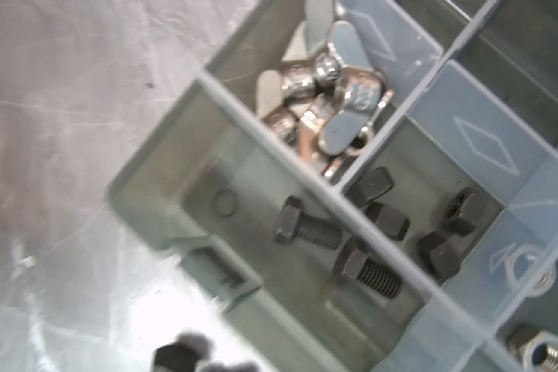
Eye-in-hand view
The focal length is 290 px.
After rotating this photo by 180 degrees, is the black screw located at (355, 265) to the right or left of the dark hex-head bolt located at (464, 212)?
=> right
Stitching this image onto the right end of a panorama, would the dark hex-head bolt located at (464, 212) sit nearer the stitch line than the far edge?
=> no
